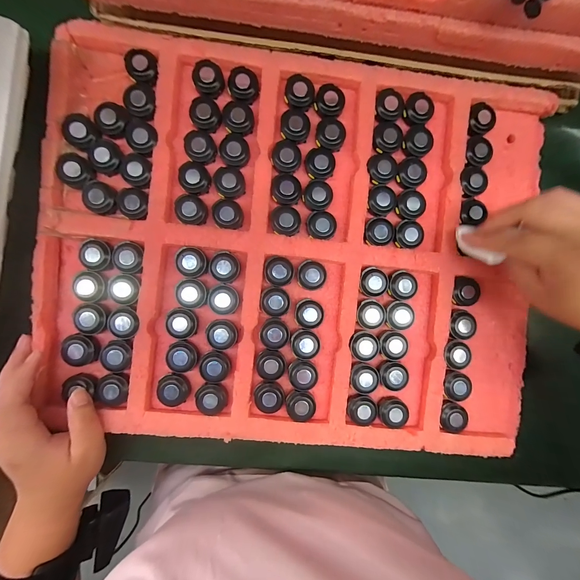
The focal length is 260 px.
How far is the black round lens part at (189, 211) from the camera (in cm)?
25.1
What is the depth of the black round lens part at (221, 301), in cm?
25.6
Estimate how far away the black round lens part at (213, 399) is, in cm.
25.5
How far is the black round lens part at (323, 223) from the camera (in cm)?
26.2
